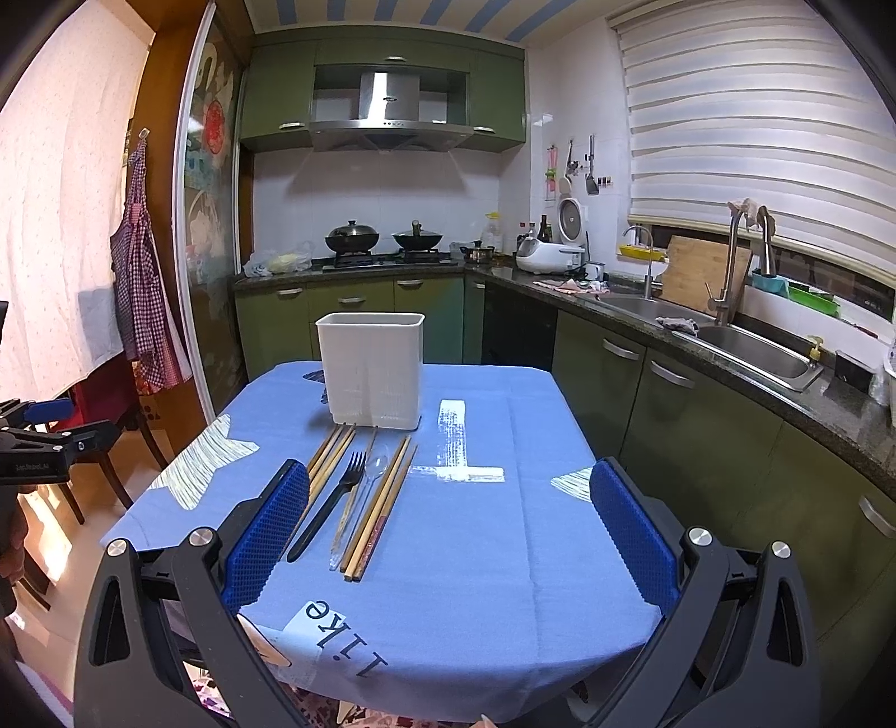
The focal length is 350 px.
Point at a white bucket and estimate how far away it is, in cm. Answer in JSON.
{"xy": [371, 355], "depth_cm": 44.9}
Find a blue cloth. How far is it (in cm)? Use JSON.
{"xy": [493, 595], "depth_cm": 24.8}
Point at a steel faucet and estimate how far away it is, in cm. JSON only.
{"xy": [648, 279], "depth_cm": 114.3}
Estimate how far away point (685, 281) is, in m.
1.06
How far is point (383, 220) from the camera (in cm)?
213.1
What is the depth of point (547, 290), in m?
1.18
